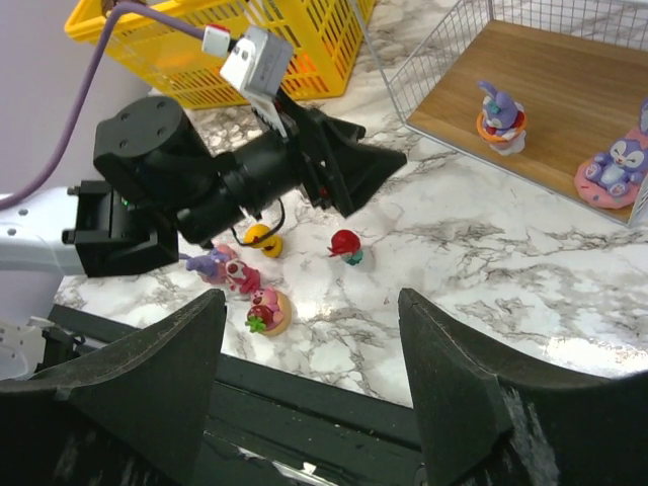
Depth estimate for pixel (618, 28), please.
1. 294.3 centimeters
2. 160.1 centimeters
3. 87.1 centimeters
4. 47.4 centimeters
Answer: 4
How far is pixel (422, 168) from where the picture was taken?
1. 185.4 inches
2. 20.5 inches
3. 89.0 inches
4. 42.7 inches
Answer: 2
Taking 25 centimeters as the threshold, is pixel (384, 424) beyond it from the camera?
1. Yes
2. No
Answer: 1
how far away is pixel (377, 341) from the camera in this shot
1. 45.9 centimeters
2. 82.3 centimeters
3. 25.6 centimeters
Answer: 1
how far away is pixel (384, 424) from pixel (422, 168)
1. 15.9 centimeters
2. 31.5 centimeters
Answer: 2
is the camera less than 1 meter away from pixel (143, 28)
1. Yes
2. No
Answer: 1
